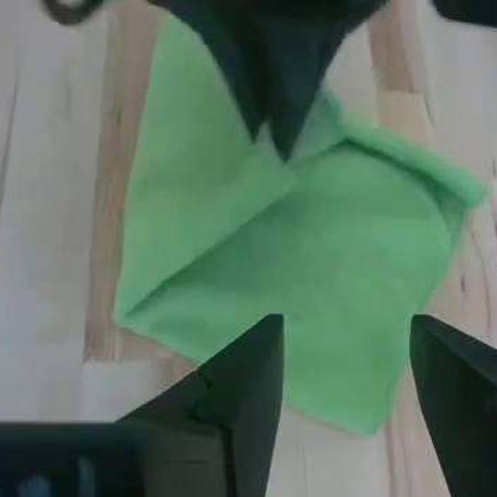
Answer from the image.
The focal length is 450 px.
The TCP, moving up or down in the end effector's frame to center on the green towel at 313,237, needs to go 2.8 cm down.
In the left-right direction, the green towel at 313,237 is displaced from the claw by 0.6 cm to the left.
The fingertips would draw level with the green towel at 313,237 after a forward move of 15.2 cm.
